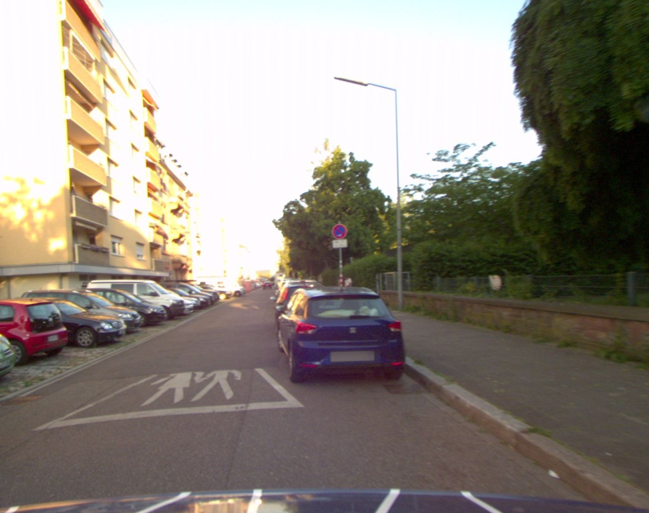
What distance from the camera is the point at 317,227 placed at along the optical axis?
34.8 metres

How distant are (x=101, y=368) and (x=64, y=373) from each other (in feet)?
2.58

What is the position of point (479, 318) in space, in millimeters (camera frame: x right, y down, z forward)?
(3610, 1518, 10467)

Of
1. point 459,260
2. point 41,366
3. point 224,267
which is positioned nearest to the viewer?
point 41,366

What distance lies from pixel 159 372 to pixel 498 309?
7.38m

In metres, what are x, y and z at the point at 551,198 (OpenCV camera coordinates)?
(3.70, -0.93, 7.67)

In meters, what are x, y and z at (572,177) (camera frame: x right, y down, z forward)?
(3.41, -1.08, 6.54)

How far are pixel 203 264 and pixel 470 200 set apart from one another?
47269mm

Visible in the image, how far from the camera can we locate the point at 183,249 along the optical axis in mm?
48093

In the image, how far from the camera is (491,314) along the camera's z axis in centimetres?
992

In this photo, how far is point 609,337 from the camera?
6721 mm

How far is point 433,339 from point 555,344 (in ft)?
8.69

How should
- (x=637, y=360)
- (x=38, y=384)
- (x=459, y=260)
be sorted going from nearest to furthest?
(x=637, y=360) < (x=38, y=384) < (x=459, y=260)

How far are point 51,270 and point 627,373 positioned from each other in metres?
22.8

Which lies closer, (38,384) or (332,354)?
(332,354)

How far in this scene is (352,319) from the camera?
7.23 meters

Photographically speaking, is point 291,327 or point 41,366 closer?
point 291,327

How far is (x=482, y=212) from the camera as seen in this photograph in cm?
1662

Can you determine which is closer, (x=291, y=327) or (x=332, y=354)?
(x=332, y=354)

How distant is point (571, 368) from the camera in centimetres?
678

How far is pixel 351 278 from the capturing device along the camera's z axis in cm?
2974

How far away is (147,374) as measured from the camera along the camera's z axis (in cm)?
742

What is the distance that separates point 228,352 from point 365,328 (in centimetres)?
481
